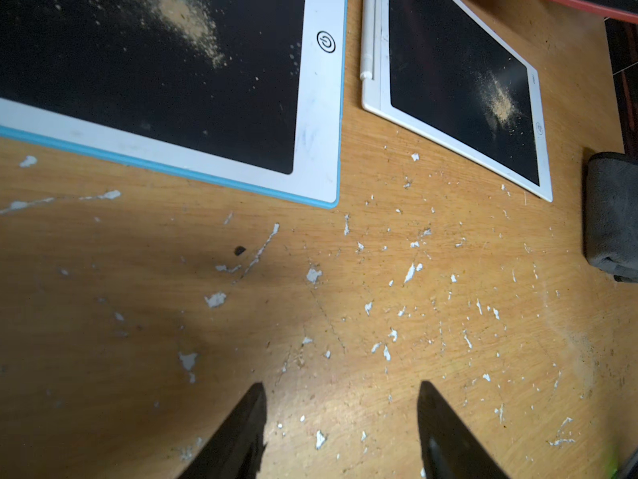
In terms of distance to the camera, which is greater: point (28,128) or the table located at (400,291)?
The table located at (400,291)

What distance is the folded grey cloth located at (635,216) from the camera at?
About 31.0 centimeters

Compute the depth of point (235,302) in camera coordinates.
About 12.8 centimeters

